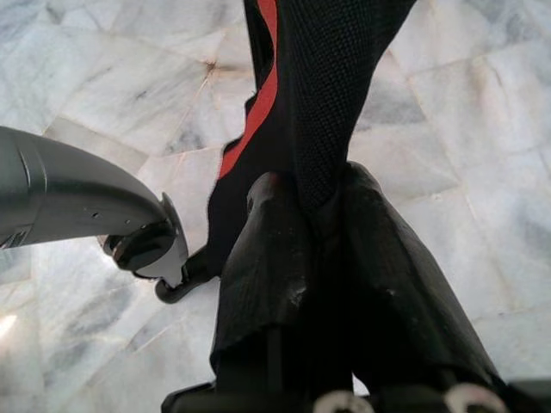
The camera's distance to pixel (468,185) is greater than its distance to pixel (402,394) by 68.4 centimetres.
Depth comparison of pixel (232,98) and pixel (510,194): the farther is pixel (232,98).
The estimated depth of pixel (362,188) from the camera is 6.9 centimetres.
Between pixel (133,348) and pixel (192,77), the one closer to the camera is pixel (133,348).
